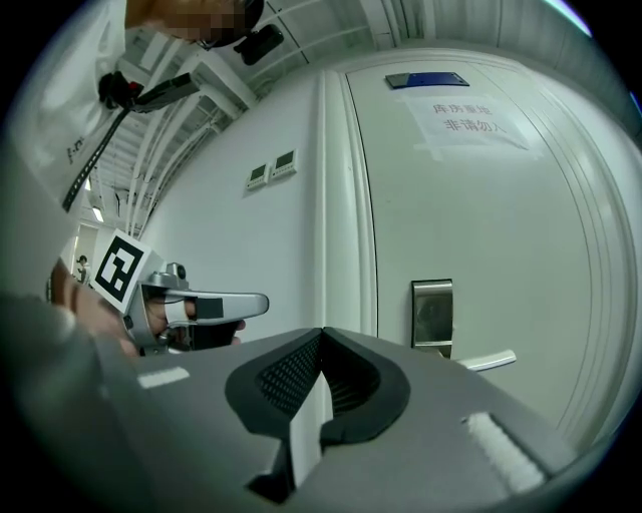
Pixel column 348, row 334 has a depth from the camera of 95 millimetres.
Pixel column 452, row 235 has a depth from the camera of 214 millimetres.
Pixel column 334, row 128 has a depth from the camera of 332 millimetres.
